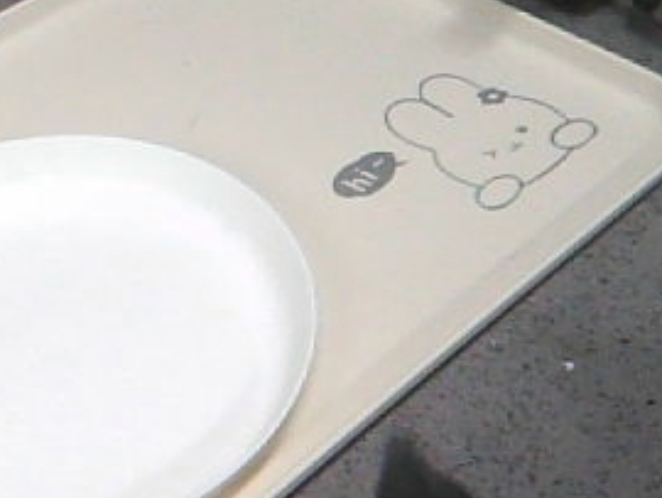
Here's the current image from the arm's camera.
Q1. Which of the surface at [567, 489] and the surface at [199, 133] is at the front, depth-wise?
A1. surface at [567, 489]

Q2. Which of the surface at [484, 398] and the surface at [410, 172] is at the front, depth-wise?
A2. surface at [484, 398]

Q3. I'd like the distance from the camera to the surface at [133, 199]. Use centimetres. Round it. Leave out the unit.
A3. 45

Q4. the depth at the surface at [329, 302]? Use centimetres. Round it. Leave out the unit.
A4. 42

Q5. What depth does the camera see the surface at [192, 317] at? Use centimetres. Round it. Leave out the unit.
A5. 41

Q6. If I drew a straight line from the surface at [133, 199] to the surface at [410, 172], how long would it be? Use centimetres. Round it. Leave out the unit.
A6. 11

